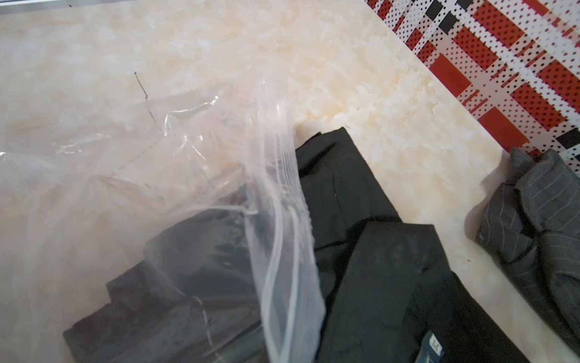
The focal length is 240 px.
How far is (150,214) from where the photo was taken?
172mm

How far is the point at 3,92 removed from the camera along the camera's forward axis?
18.3 centimetres

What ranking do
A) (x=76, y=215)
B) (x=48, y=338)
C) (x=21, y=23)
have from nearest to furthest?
(x=48, y=338) < (x=76, y=215) < (x=21, y=23)

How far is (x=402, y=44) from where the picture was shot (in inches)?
14.42

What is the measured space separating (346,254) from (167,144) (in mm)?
166

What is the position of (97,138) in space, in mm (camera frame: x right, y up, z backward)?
(-154, 32, -187)

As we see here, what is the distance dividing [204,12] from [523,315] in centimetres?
43.9

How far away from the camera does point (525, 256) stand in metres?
0.224

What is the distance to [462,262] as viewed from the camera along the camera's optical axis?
227 millimetres

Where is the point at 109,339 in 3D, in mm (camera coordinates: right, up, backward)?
(-105, -86, -132)

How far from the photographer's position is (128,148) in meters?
0.190

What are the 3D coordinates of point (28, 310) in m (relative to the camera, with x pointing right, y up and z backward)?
(-0.152, -0.070, -0.132)

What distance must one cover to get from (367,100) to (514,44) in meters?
0.230

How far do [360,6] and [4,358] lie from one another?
50.7 cm

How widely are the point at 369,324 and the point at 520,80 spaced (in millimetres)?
398

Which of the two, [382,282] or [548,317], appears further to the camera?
[548,317]

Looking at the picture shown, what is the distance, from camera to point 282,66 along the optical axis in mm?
280

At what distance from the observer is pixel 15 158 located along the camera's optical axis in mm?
165

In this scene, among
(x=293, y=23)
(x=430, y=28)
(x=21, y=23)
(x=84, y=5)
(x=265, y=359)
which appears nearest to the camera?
(x=265, y=359)

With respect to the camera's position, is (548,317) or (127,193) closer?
(127,193)

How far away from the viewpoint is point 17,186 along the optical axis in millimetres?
158

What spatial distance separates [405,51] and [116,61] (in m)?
0.366

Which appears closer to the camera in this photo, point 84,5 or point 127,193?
point 127,193
